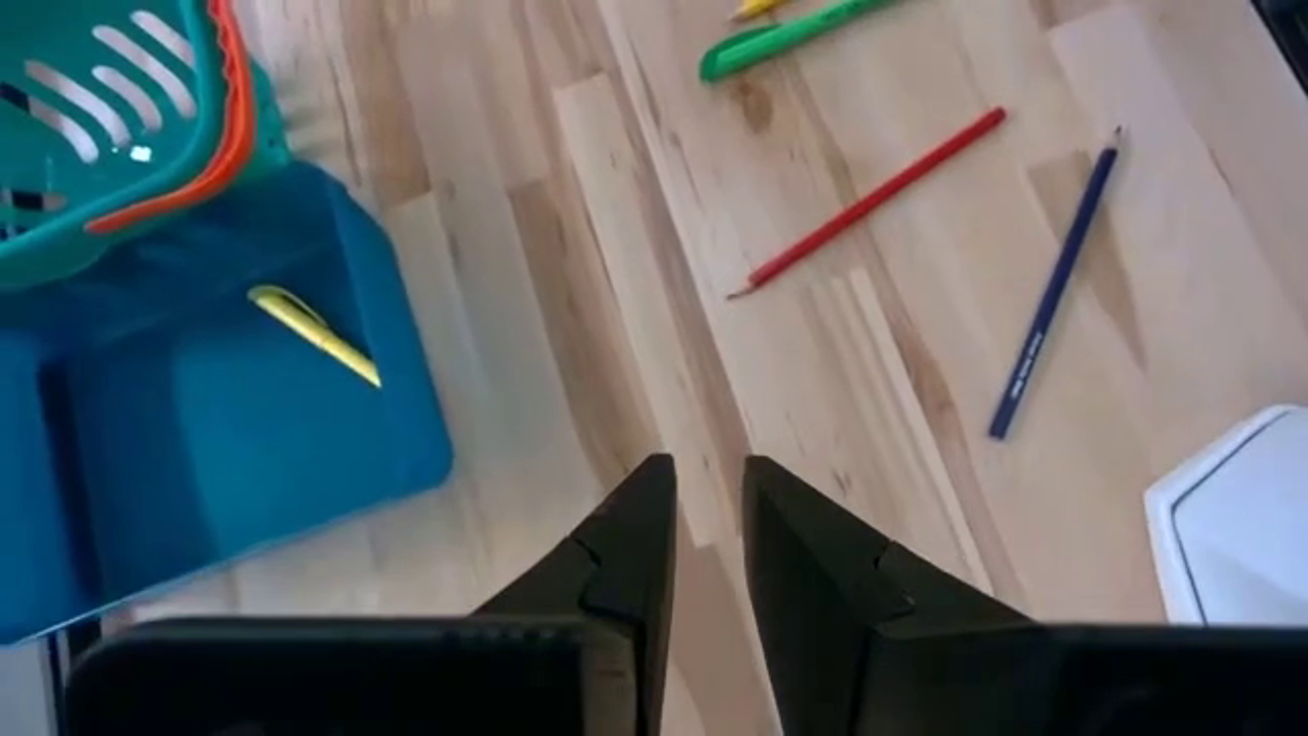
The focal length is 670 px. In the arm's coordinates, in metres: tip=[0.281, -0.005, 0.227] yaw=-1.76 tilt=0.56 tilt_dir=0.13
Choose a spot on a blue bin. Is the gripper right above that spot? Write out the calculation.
Blue bin: pixel (197, 438)
Going straight down, the gripper lands at: (772, 494)
Error right in the picture ~ -0.349 m
Error up in the picture ~ 0.035 m
Picture right, in the arm's axes = (cos(yaw), sin(yaw)) = (cos(-1.76), sin(-1.76)) = (-0.188, -0.982)
Picture up, in the arm's axes = (-sin(yaw), cos(yaw)) = (0.982, -0.188)
Move = error right * picture right + error up * picture up = -0.349 * (-0.188, -0.982) + 0.035 * (0.982, -0.188) = (0.100, 0.336) m
New position = tip + move = (0.281, -0.005) + (0.100, 0.336) = (0.381, 0.331) m
Distance to move = sqrt(0.100**2 + 0.336**2) = 0.351 m
Lined up (within 0.02 m)? 0.351 >= 0.02, so no
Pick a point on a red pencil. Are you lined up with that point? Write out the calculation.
Red pencil: pixel (996, 115)
Going straight down, the gripper lands at: (772, 494)
Error right in the picture ~ 0.127 m
Error up in the picture ~ 0.199 m
Picture right, in the arm's axes = (cos(yaw), sin(yaw)) = (cos(-1.76), sin(-1.76)) = (-0.188, -0.982)
Picture up, in the arm's axes = (-sin(yaw), cos(yaw)) = (0.982, -0.188)
Move = error right * picture right + error up * picture up = 0.127 * (-0.188, -0.982) + 0.199 * (0.982, -0.188) = (0.172, -0.162) m
New position = tip + move = (0.281, -0.005) + (0.172, -0.162) = (0.453, -0.167) m
Distance to move = sqrt(0.172**2 + (-0.162)**2) = 0.236 m
Lined up (within 0.02 m)? 0.236 >= 0.02, so no
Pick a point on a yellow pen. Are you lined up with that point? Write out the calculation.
Yellow pen: pixel (278, 303)
Going straight down, the gripper lands at: (772, 494)
Error right in the picture ~ -0.290 m
Error up in the picture ~ 0.115 m
Picture right, in the arm's axes = (cos(yaw), sin(yaw)) = (cos(-1.76), sin(-1.76)) = (-0.188, -0.982)
Picture up, in the arm's axes = (-sin(yaw), cos(yaw)) = (0.982, -0.188)
Move = error right * picture right + error up * picture up = -0.290 * (-0.188, -0.982) + 0.115 * (0.982, -0.188) = (0.167, 0.263) m
New position = tip + move = (0.281, -0.005) + (0.167, 0.263) = (0.448, 0.258) m
Distance to move = sqrt(0.167**2 + 0.263**2) = 0.312 m
Lined up (within 0.02 m)? 0.312 >= 0.02, so no
